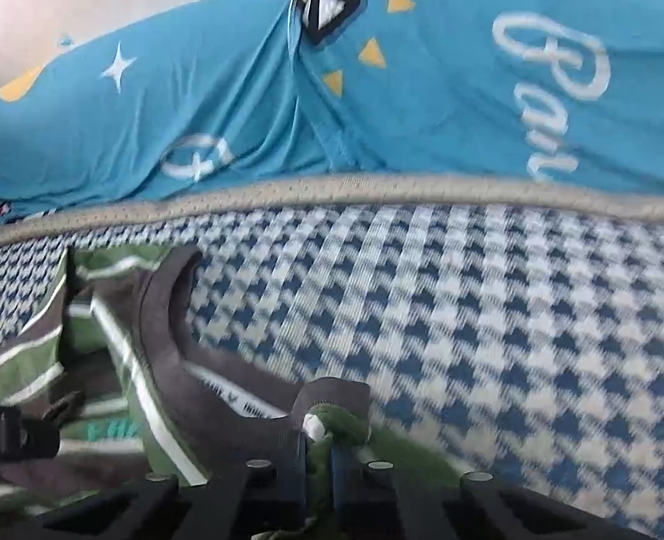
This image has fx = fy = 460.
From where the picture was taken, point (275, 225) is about 32cm away.
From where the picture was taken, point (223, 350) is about 22cm away.
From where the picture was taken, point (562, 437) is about 16cm away.
